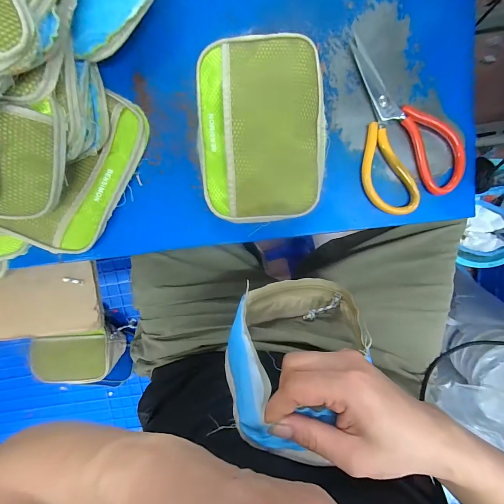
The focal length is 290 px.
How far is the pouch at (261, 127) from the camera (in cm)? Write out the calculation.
Endpoints: (261, 35), (261, 221)
Real size ≈ 20.4 cm
Apparent size = 221 − 35 = 186 px
Distance = focal length × real size / apparent size = 290 × 20.4 / 186 = 31.8 cm
